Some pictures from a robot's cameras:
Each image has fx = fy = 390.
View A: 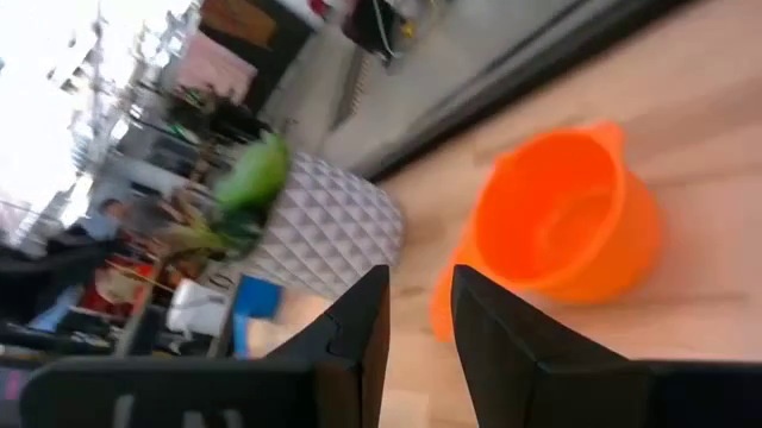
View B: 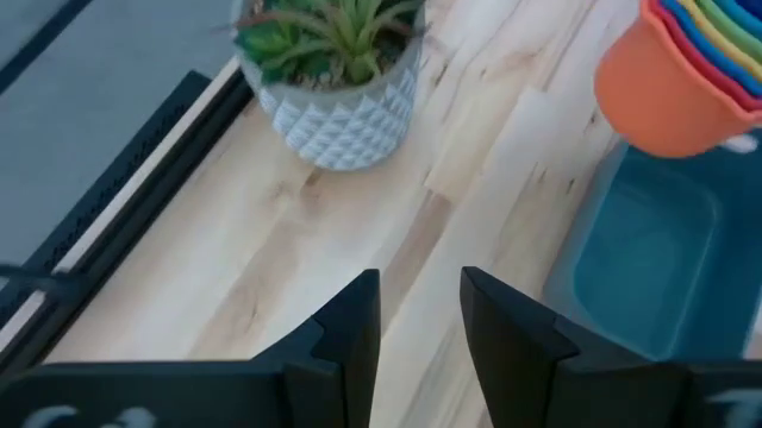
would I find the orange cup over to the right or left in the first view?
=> Right.
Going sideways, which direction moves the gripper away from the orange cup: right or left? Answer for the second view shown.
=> Left.
